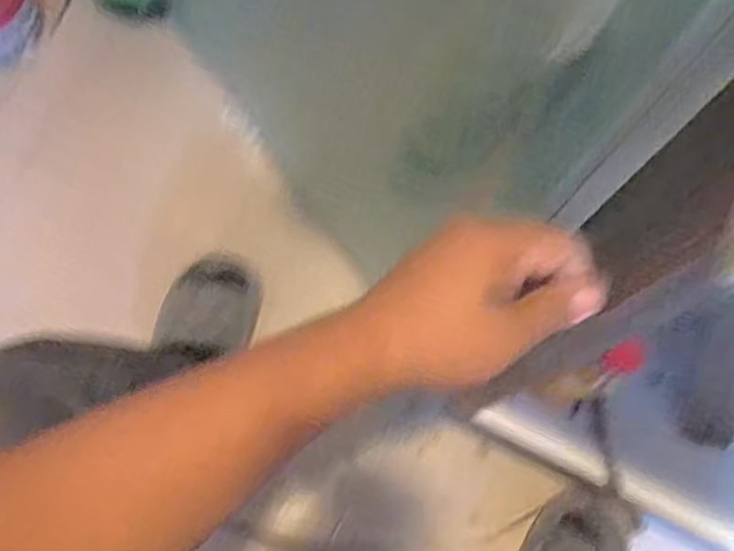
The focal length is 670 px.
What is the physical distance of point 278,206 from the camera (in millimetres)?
1033

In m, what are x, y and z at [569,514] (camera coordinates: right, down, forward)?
(0.244, 0.292, 0.802)

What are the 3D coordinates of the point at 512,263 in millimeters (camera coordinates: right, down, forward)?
(70, -4, 335)

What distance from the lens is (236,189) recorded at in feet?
3.412

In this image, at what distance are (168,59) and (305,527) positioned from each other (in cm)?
66.5

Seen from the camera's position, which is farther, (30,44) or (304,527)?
(30,44)

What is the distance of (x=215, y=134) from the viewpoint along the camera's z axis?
1.023 m

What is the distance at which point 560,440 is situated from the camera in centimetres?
70.4

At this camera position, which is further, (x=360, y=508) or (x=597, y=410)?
(x=360, y=508)

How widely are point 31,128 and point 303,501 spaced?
0.653 metres

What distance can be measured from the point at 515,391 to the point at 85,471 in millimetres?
506

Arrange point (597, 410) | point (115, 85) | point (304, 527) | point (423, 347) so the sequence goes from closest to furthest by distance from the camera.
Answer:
1. point (423, 347)
2. point (597, 410)
3. point (304, 527)
4. point (115, 85)

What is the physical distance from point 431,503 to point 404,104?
534 mm

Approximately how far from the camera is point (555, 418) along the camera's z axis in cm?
70.7

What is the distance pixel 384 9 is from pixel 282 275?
0.391m

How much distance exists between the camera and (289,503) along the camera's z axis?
2.589 feet

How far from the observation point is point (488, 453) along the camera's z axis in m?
0.842

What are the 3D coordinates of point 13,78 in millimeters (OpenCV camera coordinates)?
(-510, -278, 977)

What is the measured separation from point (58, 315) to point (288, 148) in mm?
444

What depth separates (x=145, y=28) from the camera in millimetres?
945

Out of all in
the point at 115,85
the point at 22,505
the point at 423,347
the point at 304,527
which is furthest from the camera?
the point at 115,85

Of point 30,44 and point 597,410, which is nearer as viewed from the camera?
point 597,410

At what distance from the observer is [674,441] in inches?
27.66
